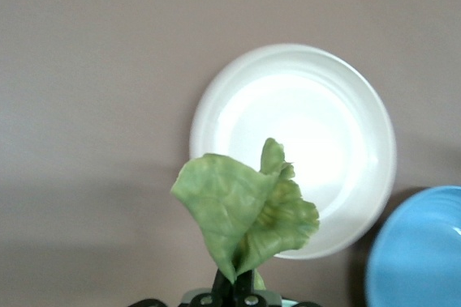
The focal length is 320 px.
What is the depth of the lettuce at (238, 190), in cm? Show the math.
Real size ≈ 4.6 cm
Edge pixels: (219, 154), (273, 255)
Size in the image = √((273 - 219)² + (255 - 154)²) = 115 px
Distance from the camera = focal length · real size / size in the image = 320 · 4.6 / 115 = 12.8 cm
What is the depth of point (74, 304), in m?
0.26
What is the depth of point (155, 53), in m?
0.28
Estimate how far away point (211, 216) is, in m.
0.12
